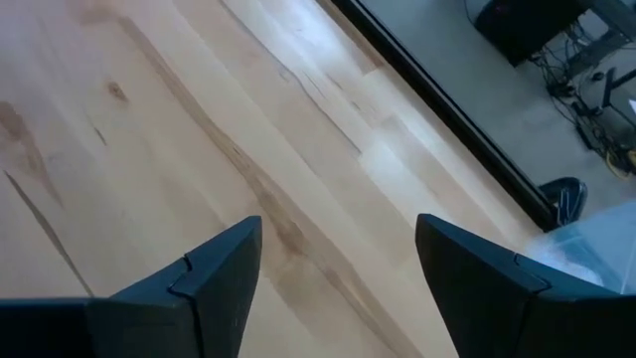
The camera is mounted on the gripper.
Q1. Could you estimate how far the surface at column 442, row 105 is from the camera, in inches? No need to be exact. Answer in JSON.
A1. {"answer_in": 15}

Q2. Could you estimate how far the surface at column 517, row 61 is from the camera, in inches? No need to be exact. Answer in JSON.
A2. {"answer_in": 90}

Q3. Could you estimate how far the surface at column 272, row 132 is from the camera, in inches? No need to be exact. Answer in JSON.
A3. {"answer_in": 11}

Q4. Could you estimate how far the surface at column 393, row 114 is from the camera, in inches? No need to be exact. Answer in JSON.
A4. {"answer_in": 14}

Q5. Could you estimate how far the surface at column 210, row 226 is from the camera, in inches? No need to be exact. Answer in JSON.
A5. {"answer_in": 9}

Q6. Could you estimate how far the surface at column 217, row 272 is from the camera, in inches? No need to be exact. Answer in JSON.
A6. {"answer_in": 3}

